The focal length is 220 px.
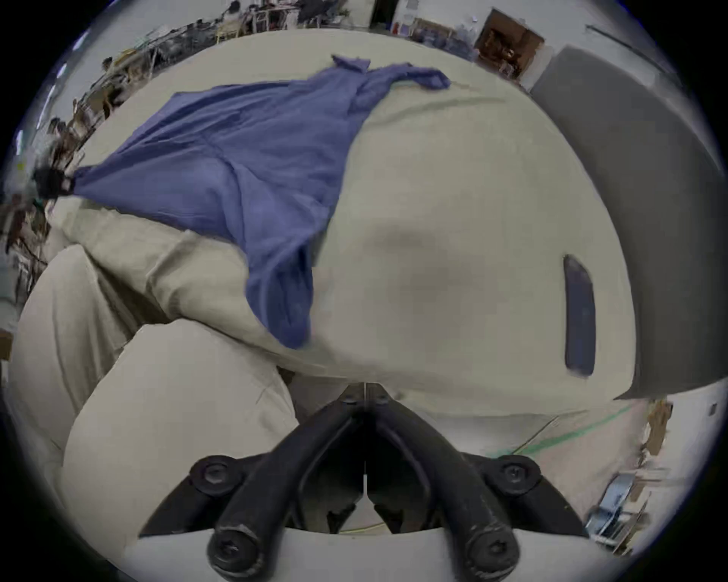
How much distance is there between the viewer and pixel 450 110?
0.27m

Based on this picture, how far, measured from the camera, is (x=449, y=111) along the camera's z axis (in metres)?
0.27
